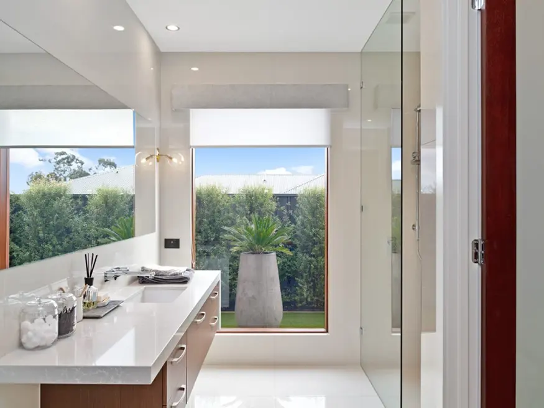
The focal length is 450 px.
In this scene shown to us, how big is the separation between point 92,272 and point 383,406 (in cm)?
201

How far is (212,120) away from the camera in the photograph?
3.64 meters

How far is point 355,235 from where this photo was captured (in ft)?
12.0

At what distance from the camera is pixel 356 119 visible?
3.63 meters

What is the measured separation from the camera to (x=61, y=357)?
1492mm

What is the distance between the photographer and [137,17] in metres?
2.95

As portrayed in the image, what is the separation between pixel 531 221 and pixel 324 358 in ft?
8.31

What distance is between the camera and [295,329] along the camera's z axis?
371cm

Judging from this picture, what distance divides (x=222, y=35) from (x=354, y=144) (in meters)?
1.32

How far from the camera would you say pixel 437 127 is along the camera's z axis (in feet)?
5.14

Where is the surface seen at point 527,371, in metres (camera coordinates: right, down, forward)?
(0.82, 0.54, 1.44)

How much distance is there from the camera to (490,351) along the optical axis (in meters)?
1.47

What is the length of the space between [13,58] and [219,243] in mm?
2357

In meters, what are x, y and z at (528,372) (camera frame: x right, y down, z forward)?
(0.82, 0.54, 1.43)

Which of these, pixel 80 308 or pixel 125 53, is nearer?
pixel 80 308

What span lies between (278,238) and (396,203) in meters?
1.34

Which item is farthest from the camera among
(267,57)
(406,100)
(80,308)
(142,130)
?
(267,57)

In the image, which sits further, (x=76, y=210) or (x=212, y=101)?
(x=212, y=101)

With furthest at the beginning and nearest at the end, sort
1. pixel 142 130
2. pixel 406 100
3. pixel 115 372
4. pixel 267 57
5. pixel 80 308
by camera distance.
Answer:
pixel 267 57 > pixel 142 130 > pixel 406 100 > pixel 80 308 > pixel 115 372

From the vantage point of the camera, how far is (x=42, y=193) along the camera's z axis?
1.75 m

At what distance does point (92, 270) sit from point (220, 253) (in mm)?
1593

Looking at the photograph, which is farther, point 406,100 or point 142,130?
point 142,130

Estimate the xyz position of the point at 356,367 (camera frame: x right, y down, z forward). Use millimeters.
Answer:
(675, 1308, 3562)
